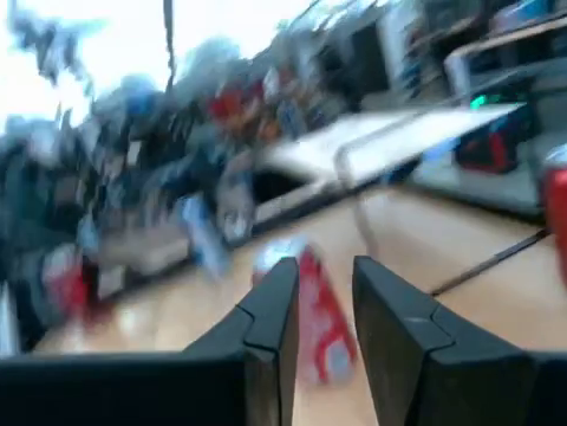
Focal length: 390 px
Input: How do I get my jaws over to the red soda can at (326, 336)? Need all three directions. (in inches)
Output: 0.8in right, 6.0in down and 6.6in forward from the fingertips.
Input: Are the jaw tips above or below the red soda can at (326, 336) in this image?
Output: In the image, the jaw tips are above the red soda can at (326, 336).
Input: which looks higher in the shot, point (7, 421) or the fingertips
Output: In the shot, the fingertips appear higher than point (7, 421).
